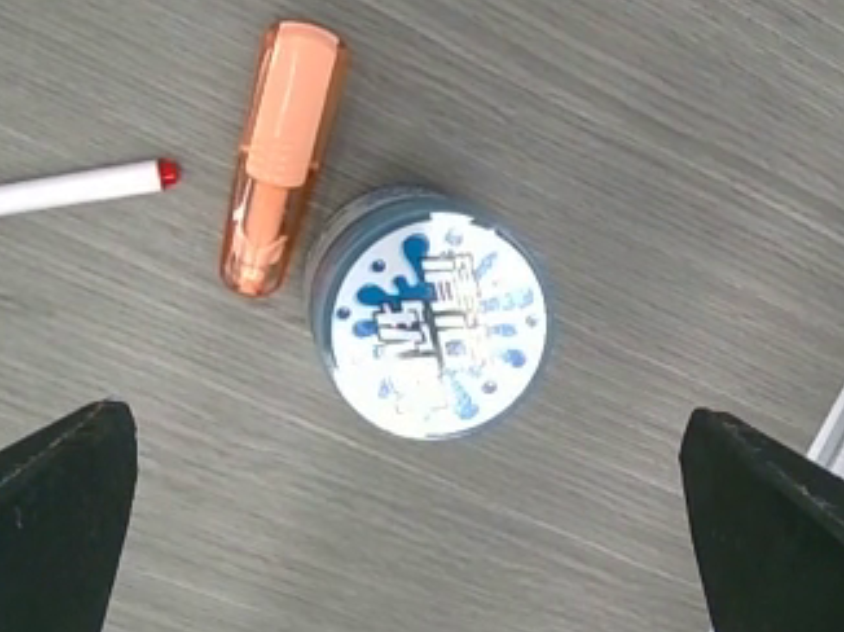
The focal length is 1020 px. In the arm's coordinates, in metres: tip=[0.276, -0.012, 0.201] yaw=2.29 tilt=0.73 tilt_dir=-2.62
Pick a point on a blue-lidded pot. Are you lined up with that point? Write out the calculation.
Blue-lidded pot: at (428, 296)
Spot straight below the gripper: (336, 297)
Error right in the image ≈ 0.024 m
Error up in the image ≈ 0.000 m
Image right, in the arm's axes = (cos(yaw), sin(yaw)) = (cos(2.29), sin(2.29)) = (-0.659, 0.752)
Image up, in the arm's axes = (-sin(yaw), cos(yaw)) = (-0.752, -0.659)
Move = error right · image right + error up · image up = 0.024 · (-0.659, 0.752) + 0.000 · (-0.752, -0.659) = (-0.016, 0.018) m
Target = tip + move = (0.276, -0.012) + (-0.016, 0.018) = (0.260, 0.006) m
Length of the move = √((-0.016)² + 0.018²) = 0.024 m
Lined up (within 0.02 m)? 0.024 ≥ 0.02, so no
